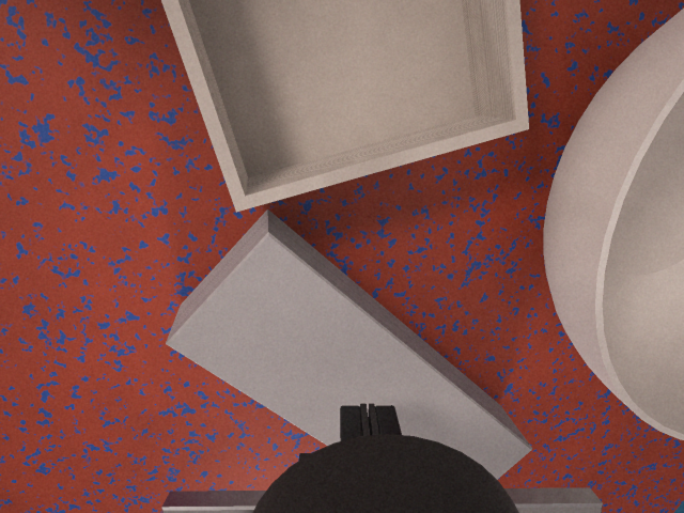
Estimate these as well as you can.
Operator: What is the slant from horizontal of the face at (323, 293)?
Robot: 0 deg
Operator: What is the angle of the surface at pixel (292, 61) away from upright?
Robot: 90 deg
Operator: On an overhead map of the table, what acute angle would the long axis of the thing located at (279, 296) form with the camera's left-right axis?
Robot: 44 deg
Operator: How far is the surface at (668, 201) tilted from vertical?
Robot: 90 deg
